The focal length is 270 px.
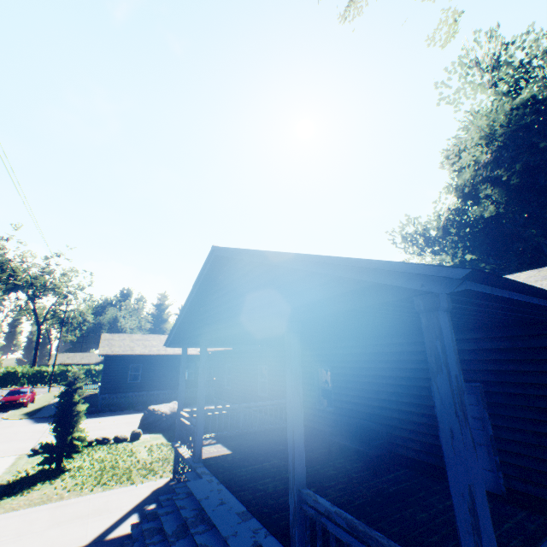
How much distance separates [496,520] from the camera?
5.00 meters

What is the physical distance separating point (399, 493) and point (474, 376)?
10.4ft

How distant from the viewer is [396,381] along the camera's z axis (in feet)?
27.0

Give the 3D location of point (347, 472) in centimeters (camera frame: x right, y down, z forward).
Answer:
(195, 525, 722)

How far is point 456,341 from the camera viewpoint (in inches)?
275

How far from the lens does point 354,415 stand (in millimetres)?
9383

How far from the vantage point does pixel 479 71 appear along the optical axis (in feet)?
65.7

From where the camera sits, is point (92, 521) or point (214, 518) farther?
point (92, 521)

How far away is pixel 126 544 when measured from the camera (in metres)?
5.65

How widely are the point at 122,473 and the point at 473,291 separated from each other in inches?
498

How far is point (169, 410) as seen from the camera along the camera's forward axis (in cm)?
1678

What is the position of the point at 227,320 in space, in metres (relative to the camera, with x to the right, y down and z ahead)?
(-1.20, 1.24, 7.17)

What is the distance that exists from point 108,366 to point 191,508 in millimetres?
23382

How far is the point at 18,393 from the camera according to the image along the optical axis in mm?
24391

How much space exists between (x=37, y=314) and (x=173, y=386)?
50232 mm

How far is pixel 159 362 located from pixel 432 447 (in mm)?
25466

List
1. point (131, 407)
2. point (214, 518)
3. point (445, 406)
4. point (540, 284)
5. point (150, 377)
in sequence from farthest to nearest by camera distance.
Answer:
point (150, 377) > point (131, 407) > point (540, 284) > point (214, 518) > point (445, 406)

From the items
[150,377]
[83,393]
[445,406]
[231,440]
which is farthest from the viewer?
[150,377]

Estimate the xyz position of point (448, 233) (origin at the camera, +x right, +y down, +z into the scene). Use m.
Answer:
(15.03, -3.42, 23.52)

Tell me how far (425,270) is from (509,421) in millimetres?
6261

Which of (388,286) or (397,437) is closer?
(388,286)

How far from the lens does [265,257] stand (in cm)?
471
